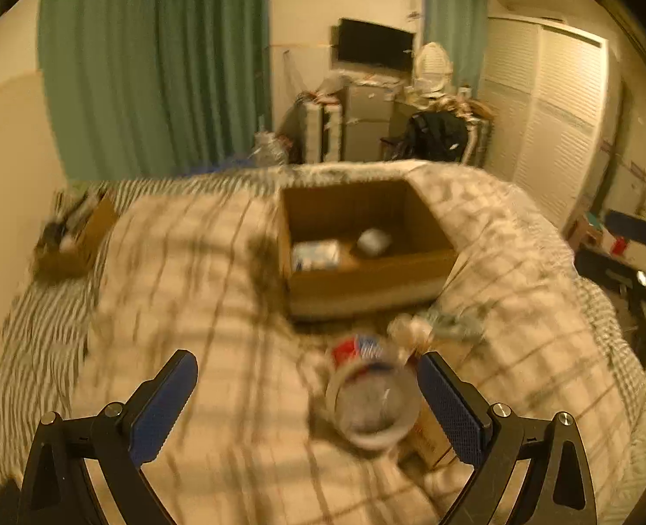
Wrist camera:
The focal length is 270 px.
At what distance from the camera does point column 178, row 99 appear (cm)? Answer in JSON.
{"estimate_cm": 171.7}
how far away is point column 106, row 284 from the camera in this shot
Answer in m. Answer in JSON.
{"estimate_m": 0.299}
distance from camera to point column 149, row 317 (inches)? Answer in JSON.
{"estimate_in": 9.8}
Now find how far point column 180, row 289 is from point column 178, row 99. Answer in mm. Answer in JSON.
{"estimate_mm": 2238}
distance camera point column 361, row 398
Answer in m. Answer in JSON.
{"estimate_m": 0.211}
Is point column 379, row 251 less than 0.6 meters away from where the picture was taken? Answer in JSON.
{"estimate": true}
